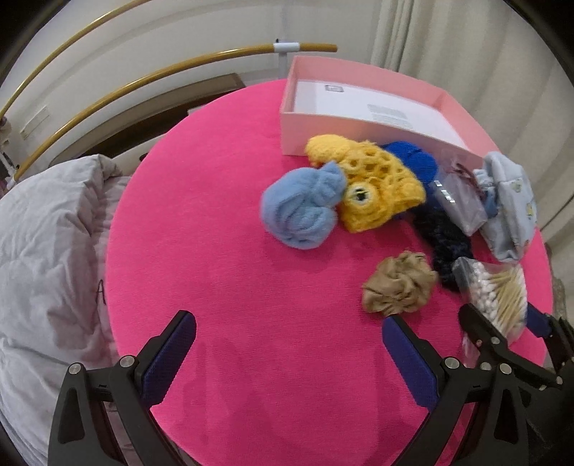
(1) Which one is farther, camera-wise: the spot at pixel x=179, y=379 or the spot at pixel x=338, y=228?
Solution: the spot at pixel x=338, y=228
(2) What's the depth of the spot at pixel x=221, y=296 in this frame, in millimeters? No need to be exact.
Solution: 138 millimeters
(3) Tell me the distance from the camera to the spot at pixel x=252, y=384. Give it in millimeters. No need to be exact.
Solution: 116 millimeters
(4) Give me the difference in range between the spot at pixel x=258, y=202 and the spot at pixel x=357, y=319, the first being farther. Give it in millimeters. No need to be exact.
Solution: 38 millimeters
